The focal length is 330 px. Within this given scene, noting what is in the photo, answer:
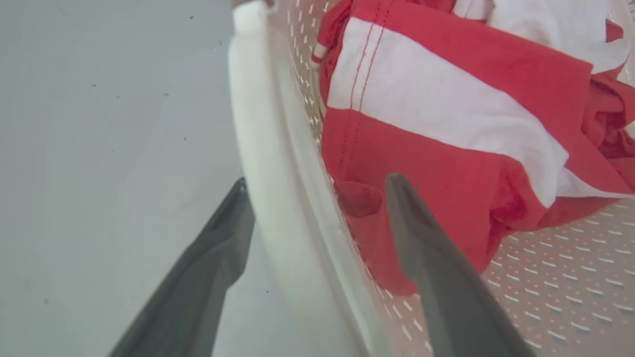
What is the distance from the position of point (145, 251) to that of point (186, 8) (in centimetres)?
17.6

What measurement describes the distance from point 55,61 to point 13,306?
0.186 meters

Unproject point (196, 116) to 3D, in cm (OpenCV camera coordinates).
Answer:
(-8.6, -4.5, 23.3)

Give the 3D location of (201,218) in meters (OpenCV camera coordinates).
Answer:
(-0.083, 0.029, 0.239)

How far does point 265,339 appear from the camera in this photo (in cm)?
24.4

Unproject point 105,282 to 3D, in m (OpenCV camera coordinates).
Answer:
(-0.155, 0.076, 0.244)

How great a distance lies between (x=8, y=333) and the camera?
0.248m

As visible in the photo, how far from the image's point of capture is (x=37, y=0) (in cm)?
22.5

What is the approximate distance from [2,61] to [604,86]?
0.402 metres

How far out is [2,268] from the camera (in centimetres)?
24.4

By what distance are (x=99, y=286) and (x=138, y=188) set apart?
0.260ft

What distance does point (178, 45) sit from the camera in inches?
8.96

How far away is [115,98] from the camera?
232 mm

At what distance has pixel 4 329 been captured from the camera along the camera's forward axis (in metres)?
0.248

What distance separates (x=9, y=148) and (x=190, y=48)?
0.153 m

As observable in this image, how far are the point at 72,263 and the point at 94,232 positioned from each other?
2.9cm

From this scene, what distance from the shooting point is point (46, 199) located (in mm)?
239

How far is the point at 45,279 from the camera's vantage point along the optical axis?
0.801 ft
